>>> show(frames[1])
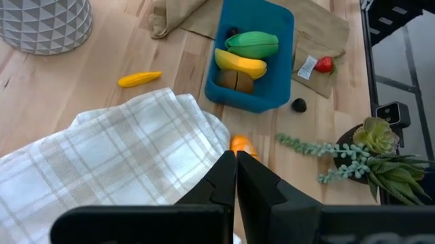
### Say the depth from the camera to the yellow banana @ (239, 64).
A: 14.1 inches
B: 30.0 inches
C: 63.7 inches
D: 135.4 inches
A

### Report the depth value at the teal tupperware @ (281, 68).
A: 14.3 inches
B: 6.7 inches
A

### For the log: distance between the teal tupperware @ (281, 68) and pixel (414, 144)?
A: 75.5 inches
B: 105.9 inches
A

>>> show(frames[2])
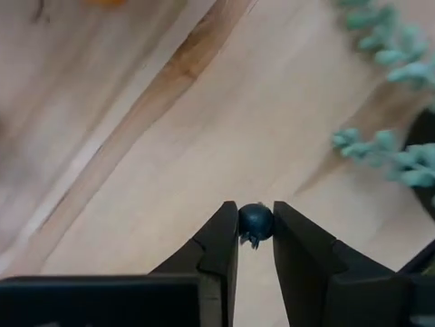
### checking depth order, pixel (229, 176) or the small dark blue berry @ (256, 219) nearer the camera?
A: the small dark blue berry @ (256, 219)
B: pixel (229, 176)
A

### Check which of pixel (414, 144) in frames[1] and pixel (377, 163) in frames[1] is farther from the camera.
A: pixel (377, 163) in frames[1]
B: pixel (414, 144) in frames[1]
B

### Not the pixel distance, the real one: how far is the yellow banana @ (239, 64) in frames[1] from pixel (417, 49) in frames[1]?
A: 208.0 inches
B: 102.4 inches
B

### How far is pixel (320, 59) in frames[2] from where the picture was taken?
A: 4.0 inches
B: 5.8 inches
B

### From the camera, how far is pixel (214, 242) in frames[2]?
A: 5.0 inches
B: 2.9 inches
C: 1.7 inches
B

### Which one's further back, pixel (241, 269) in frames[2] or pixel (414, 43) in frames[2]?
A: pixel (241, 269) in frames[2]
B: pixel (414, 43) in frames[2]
A

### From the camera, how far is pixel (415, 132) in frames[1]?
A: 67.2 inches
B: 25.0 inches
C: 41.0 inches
A

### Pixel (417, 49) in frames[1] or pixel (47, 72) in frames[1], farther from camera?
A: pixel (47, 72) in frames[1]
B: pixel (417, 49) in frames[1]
B

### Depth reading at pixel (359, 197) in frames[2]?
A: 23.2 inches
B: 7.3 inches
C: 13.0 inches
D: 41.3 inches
B

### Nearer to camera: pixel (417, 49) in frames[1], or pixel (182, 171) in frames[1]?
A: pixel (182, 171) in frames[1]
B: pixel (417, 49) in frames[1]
A

